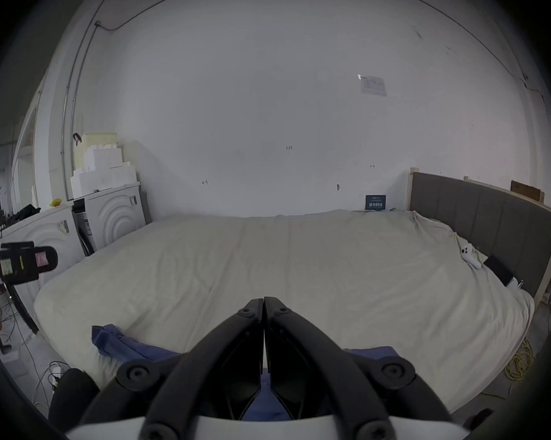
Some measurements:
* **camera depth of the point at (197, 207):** 134.6 cm.
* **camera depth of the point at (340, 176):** 121.1 cm.
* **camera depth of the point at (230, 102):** 109.5 cm.
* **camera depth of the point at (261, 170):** 123.7 cm.
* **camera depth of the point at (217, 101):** 109.4 cm.
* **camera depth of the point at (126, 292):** 43.0 cm.
